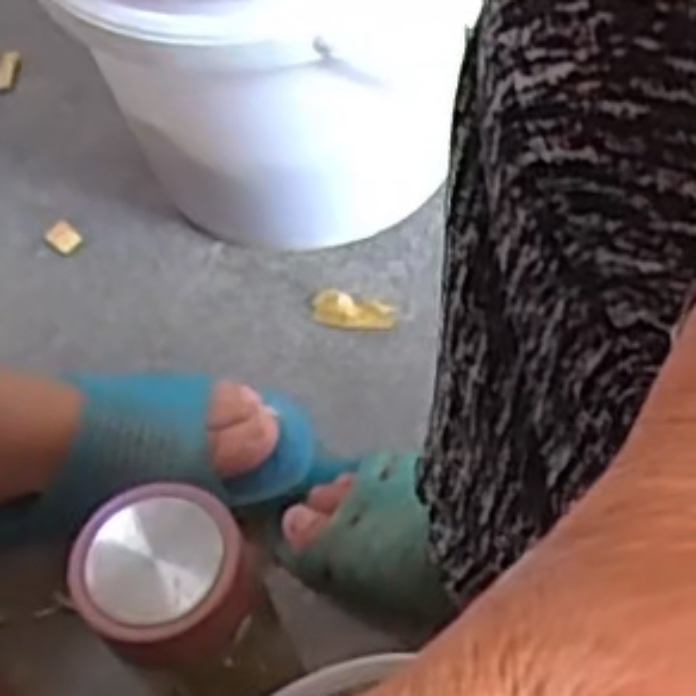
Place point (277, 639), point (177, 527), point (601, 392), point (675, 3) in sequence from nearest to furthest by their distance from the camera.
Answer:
point (675, 3) < point (601, 392) < point (177, 527) < point (277, 639)

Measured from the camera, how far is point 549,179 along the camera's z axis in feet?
1.149

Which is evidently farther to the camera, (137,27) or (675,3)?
(137,27)

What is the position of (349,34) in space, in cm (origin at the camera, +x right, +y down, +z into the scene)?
(0.1, -15.9, 68.1)

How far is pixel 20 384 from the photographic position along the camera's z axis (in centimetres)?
71.0

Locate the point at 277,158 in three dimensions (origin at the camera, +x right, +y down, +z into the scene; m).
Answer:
(-0.040, -0.108, 0.770)

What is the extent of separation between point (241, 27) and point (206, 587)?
280 mm

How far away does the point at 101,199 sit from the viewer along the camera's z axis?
0.896 metres

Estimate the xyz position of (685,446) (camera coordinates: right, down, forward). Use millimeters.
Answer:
(50, 15, 197)

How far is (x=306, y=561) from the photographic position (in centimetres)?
70.9

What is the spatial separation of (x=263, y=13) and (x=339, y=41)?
0.046 metres

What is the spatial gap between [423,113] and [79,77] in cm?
28.6

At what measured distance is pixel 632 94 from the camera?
1.028ft

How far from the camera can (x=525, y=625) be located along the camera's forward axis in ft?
0.556

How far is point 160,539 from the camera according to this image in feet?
1.769

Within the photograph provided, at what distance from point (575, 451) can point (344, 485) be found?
0.281m

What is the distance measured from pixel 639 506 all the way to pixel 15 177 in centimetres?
77.7

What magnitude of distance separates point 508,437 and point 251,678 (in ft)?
0.569

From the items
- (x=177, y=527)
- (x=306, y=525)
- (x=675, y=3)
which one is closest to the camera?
(x=675, y=3)

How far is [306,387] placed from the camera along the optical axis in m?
0.787

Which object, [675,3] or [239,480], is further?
[239,480]

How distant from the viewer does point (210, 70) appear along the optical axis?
68.9cm

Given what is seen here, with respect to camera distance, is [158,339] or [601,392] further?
[158,339]
